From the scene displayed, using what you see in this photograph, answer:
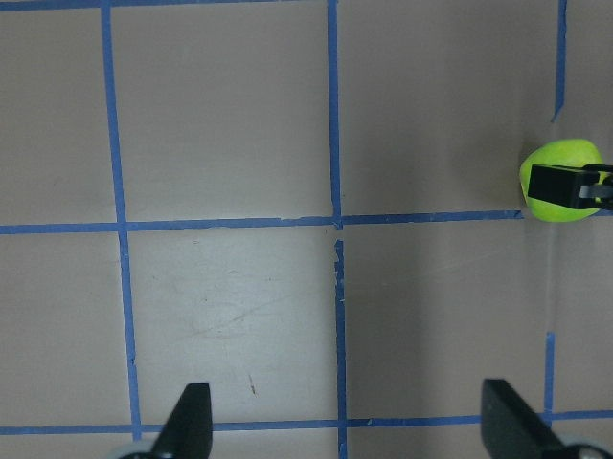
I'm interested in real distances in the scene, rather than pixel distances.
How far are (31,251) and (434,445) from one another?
1.682ft

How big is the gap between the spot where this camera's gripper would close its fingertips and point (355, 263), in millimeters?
339

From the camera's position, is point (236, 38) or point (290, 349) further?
point (290, 349)

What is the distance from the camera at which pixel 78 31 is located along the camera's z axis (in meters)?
0.468

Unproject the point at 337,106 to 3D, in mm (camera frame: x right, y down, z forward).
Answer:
(31, -134, 477)

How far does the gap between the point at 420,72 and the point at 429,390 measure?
0.357 metres

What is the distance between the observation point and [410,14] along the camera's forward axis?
465mm

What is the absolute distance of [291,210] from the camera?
49.0 cm

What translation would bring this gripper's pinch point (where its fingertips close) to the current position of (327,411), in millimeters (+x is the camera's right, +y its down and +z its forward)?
(9, 153, 356)

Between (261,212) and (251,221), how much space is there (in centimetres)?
1.5

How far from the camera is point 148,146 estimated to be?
48.3cm

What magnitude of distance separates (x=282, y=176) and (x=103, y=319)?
0.854 feet

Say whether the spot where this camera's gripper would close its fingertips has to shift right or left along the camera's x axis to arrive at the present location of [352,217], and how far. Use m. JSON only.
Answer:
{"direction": "right", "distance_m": 0.036}

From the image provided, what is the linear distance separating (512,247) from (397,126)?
18.6cm

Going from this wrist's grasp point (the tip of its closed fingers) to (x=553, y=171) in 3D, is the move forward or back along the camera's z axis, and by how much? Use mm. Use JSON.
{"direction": "forward", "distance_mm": 211}

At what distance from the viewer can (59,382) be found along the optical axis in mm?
513

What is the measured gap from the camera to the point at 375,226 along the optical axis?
49.2 centimetres

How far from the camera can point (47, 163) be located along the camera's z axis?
485mm

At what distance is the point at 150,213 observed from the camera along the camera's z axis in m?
0.491

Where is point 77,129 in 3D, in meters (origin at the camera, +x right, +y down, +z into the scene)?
(-0.251, -0.110, 0.480)

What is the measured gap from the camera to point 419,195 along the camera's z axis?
487 millimetres

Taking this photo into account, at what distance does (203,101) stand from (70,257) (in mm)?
229

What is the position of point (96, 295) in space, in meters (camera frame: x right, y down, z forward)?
(-0.240, 0.072, 0.502)

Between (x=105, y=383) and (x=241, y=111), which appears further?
(x=105, y=383)
